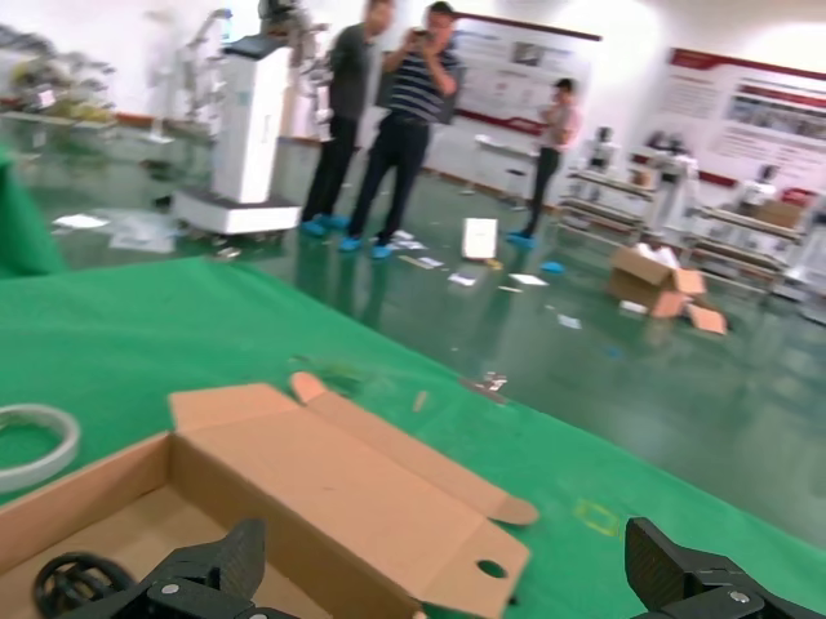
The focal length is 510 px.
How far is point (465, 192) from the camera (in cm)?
641.1
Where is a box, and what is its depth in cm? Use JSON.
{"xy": [377, 535], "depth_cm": 37.1}
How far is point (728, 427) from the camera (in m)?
2.634
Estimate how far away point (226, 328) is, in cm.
68.8
